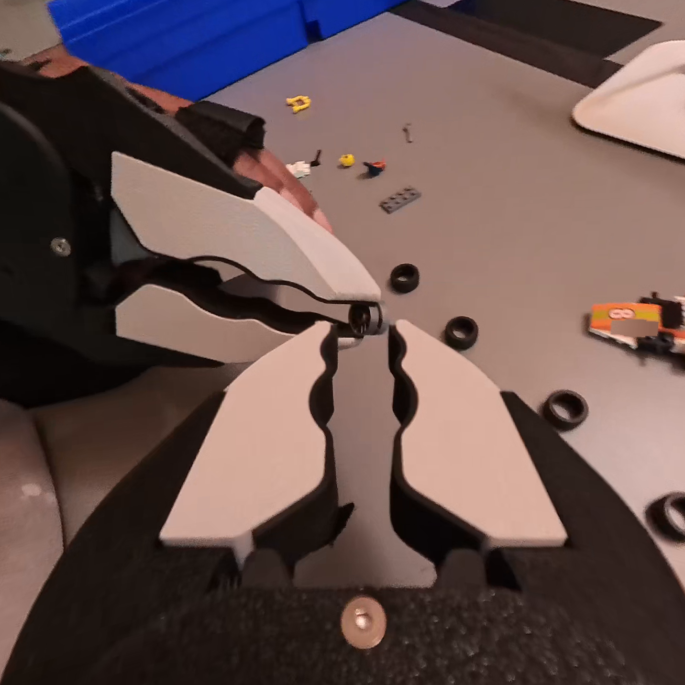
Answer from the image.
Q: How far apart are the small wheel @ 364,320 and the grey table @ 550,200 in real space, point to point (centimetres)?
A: 23.4 cm.
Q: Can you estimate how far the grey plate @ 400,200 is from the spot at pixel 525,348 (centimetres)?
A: 16.9 cm.
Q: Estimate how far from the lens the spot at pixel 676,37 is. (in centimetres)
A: 37.3 cm.
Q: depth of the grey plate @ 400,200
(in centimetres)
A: 32.7 cm.
